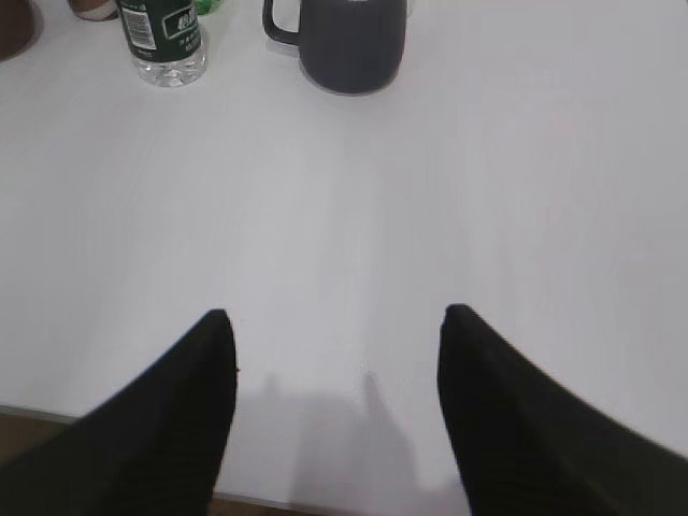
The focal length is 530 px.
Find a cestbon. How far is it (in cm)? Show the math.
Location: (165, 41)
Edges: (129, 48), (200, 29)
Apparent size = sqrt((200 - 129)^2 + (48 - 29)^2) = 73 px
Physical size: about 5.6 cm
Depth = focal length * physical size / apparent size = 530 * 5.6 / 73 = 40.7 cm
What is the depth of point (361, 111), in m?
0.430
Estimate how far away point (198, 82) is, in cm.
44.2
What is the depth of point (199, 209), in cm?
36.2
